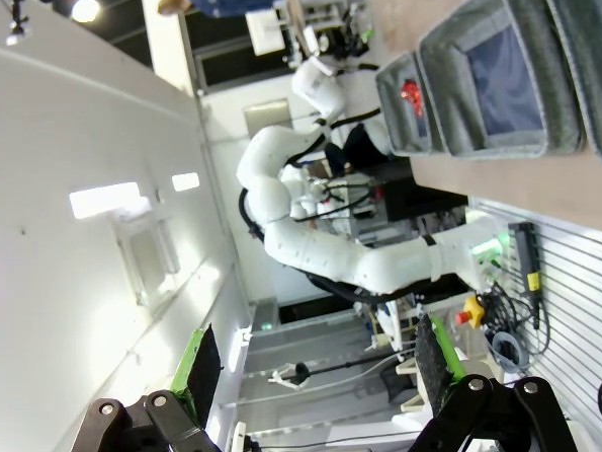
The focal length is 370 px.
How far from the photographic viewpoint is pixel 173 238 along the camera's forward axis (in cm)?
394.5

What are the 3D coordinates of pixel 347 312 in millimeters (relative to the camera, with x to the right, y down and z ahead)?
(762, 1408, 5925)

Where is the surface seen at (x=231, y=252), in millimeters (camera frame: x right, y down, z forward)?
(-1177, 450, 6191)

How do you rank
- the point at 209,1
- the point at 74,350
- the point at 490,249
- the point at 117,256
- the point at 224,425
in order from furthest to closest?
the point at 224,425
the point at 117,256
the point at 209,1
the point at 74,350
the point at 490,249

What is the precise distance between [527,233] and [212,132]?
644.5 centimetres

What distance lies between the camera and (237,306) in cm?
579.6

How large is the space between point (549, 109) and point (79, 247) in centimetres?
255.4

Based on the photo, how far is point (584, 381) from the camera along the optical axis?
1.861 feet

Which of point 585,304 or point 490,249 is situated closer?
point 585,304

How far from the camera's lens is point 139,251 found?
10.030 ft

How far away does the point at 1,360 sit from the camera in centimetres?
121.8

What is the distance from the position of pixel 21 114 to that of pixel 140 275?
1.69 metres

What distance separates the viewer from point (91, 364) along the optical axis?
193.0 centimetres

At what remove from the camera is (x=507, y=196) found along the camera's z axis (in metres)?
0.59

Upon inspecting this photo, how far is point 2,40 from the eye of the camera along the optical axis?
4.841 ft

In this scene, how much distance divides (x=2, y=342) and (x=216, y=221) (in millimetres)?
4756

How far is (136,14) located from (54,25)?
3.52m

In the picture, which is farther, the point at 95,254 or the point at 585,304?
the point at 95,254

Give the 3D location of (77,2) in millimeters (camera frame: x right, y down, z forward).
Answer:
(-3158, -3201, 3893)

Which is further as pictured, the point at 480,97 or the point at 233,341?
the point at 233,341

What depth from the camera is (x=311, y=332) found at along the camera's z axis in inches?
216.70

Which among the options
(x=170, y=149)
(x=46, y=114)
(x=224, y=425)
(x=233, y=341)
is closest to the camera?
(x=46, y=114)

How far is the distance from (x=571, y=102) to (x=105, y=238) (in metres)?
2.86
